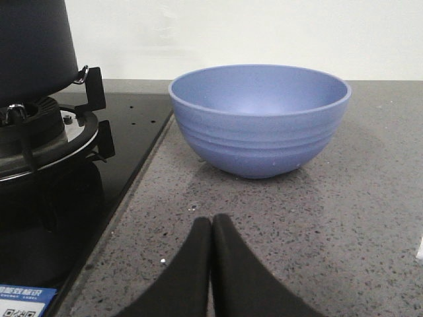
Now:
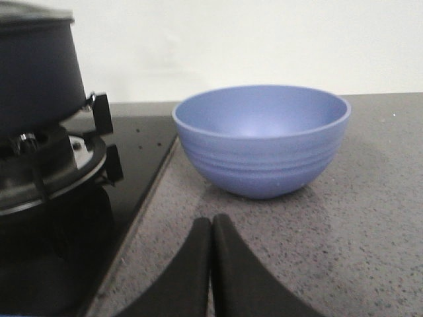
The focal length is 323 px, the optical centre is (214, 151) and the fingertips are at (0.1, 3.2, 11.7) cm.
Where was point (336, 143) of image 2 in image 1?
[335, 124]
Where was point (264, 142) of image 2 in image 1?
[262, 120]
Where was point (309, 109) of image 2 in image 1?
[309, 90]
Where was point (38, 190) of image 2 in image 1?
[27, 161]
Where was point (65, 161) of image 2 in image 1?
[55, 134]
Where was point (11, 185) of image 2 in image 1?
[0, 155]
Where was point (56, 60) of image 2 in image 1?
[48, 29]
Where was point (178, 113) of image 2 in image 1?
[174, 88]
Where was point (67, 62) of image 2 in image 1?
[60, 33]
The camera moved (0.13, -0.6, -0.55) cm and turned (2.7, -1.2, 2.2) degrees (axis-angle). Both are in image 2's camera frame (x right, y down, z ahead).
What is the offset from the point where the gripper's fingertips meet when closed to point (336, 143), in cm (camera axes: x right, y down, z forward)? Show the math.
Match in image 1: (335, 124)
Lens distortion: small
Corrected for the turn = (335, 124) rotated by (-2.7, 1.2, -2.2) degrees = (342, 134)
Shift in y = 134 - 143 = -9 px, too small to triangulate
Depth ≈ 24.2 cm
Right of the camera = (x - centre x) · depth / focal length = (336 - 214) · 24.2 / 323 = 9.1 cm
Down from the camera = (y - centre y) · depth / focal length = (143 - 151) · 24.2 / 323 = -0.6 cm
From the fingertips = (right, down, depth) - fingertips = (9.1, -0.6, 24.2) - (0.1, 3.2, 11.7) = (9.0, -3.8, 12.5) cm
If I closed now, would that point be between the fingertips? no
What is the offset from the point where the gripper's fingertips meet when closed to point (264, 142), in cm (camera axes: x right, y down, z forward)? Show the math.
Match in image 1: (262, 120)
Lens distortion: small
Corrected for the turn = (262, 120) rotated by (-2.7, 1.2, -2.2) degrees = (268, 133)
Shift in y = 133 - 142 = -9 px, too small to triangulate
Depth ≈ 21.6 cm
Right of the camera = (x - centre x) · depth / focal length = (264 - 214) · 21.6 / 323 = 3.3 cm
Down from the camera = (y - centre y) · depth / focal length = (142 - 151) · 21.6 / 323 = -0.6 cm
From the fingertips = (right, down, depth) - fingertips = (3.3, -0.6, 21.6) - (0.1, 3.2, 11.7) = (3.2, -3.8, 9.9) cm
If I closed now, would that point be between the fingertips? no
